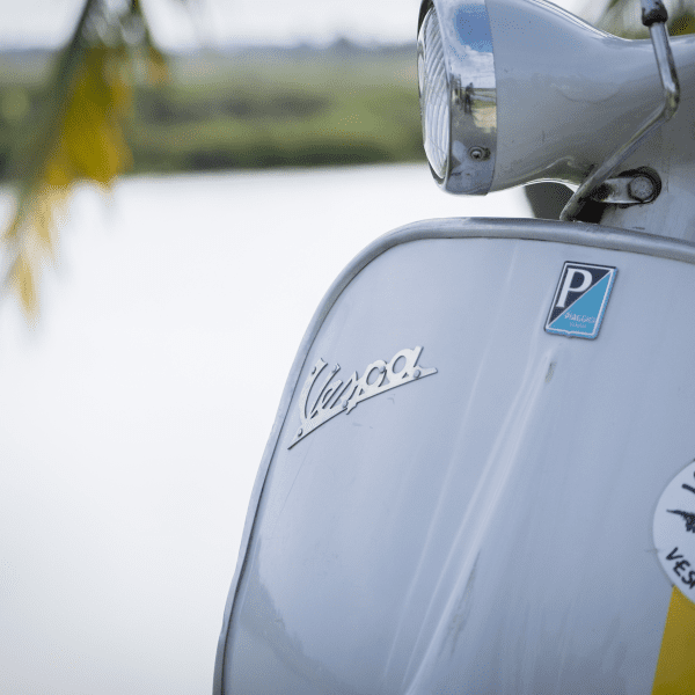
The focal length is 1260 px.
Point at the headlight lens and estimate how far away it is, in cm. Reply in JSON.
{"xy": [433, 94], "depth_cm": 87.4}
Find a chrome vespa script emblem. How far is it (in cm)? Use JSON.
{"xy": [355, 388], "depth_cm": 85.2}
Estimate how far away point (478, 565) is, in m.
0.75
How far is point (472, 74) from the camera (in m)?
0.82
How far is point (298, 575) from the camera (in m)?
0.82
